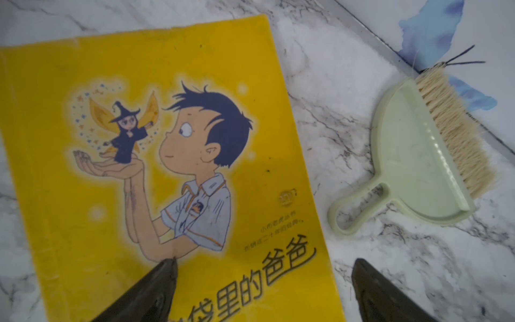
- Distance, please: fingertips to the yellow cover at (212, 175). In mm, please. Reply in plain English.
- Around 53 mm to the yellow cover at (212, 175).
